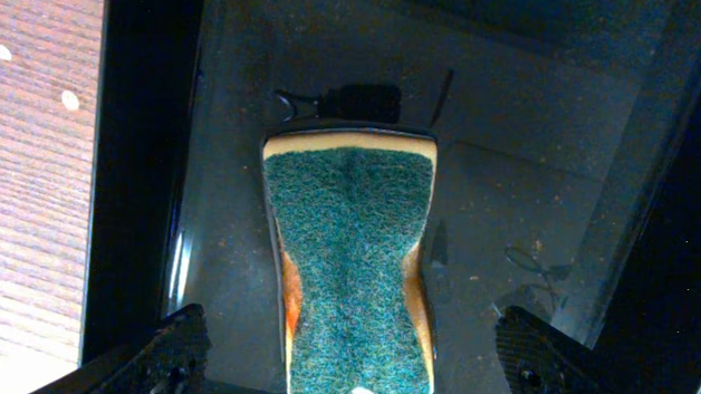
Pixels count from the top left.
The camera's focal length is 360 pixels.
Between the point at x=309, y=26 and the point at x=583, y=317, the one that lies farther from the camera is the point at x=583, y=317.
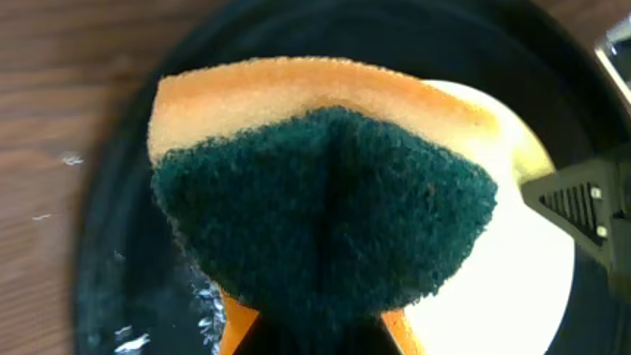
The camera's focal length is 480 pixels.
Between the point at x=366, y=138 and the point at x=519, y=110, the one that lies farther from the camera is the point at x=519, y=110.
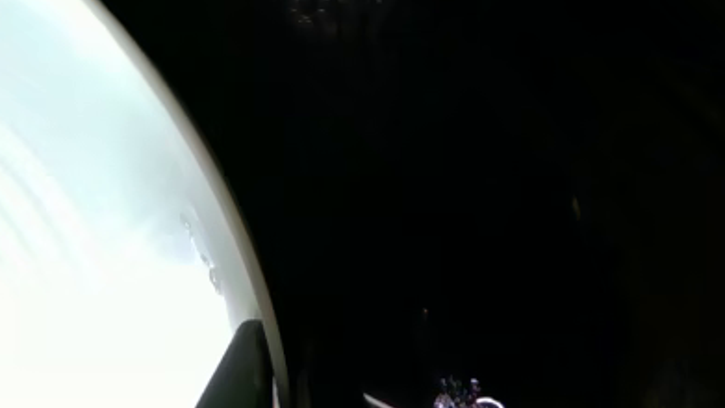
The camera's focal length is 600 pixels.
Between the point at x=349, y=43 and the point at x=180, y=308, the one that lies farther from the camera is the point at x=180, y=308.
